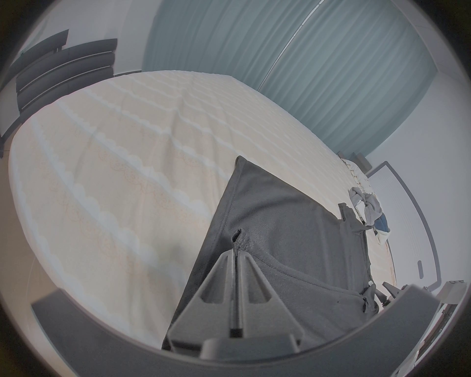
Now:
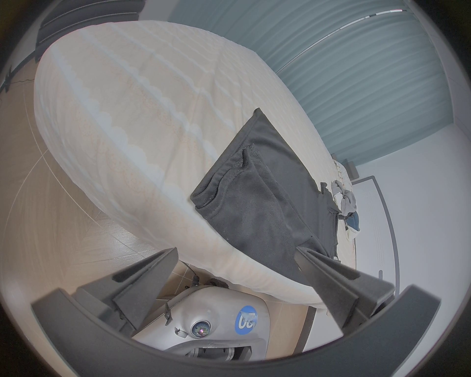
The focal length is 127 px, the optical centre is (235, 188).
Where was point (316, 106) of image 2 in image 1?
[307, 110]
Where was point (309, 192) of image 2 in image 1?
[328, 231]
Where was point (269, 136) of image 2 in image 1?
[263, 192]
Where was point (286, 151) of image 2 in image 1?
[289, 198]
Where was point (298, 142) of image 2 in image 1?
[302, 168]
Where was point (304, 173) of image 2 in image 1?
[318, 212]
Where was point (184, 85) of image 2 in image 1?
[127, 174]
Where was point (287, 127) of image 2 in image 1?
[285, 156]
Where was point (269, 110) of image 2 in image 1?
[258, 145]
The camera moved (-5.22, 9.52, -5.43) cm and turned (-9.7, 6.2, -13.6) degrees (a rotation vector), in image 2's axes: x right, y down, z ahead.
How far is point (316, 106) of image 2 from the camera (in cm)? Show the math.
Match in image 1: (307, 110)
Lens distortion: too large to triangulate
Depth ≈ 119.7 cm
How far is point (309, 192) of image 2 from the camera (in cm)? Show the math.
Match in image 1: (328, 231)
Lens distortion: too large to triangulate
Depth ≈ 34.4 cm
